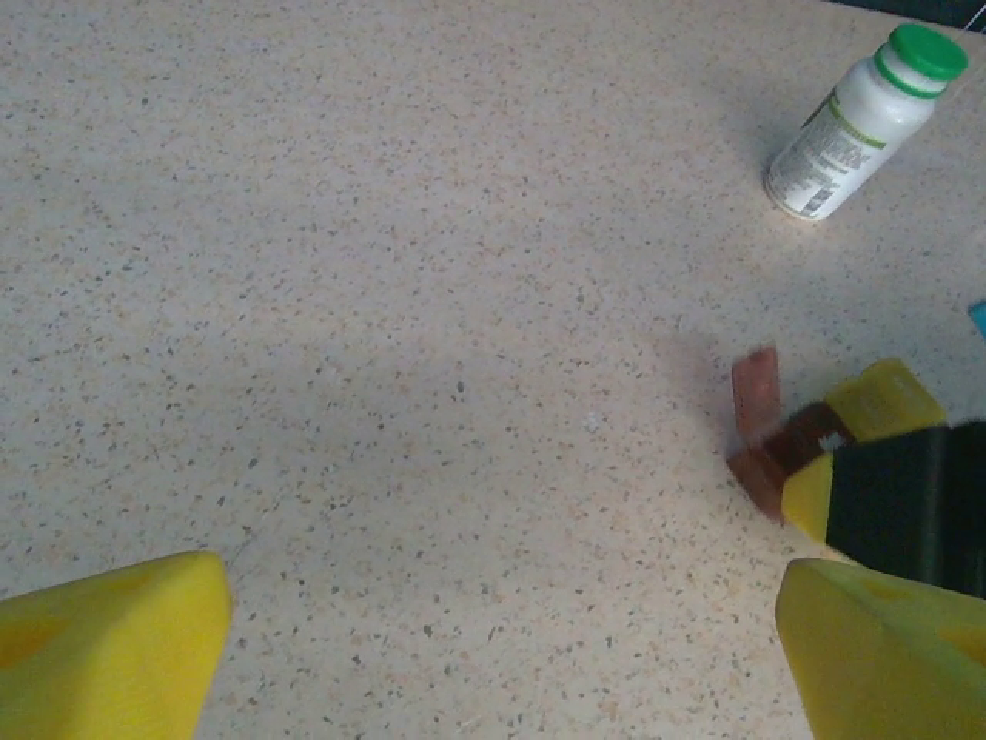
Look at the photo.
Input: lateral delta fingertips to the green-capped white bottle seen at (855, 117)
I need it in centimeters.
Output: right by 19.0 cm
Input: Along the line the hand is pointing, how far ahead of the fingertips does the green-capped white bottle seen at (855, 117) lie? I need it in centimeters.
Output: 28.4 cm
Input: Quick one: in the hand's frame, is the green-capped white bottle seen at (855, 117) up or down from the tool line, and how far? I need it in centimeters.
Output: up by 4.8 cm
